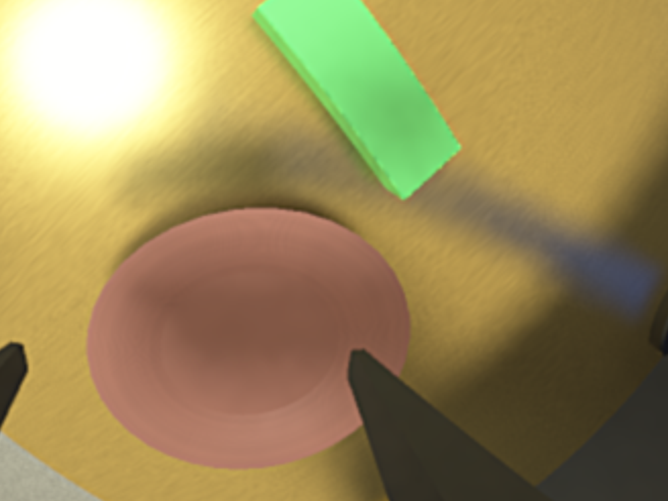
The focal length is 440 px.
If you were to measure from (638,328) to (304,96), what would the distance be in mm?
395

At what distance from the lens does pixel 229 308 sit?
0.230m

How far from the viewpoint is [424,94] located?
19.3cm

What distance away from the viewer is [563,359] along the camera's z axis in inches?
13.38

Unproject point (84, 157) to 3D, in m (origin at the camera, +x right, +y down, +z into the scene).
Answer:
(-0.118, -0.042, 0.183)

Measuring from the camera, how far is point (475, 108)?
23.1 cm

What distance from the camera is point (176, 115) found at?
18.8cm

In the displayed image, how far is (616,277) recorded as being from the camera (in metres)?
0.326

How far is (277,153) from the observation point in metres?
0.209

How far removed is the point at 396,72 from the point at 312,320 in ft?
0.451

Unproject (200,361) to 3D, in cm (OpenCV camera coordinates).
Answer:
(-7.2, 6.5, 23.8)

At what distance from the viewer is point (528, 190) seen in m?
0.262

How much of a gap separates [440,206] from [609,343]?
25.7cm

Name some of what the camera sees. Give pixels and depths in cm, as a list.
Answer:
- block (359, 76): 18.1 cm
- plate (245, 337): 23.9 cm
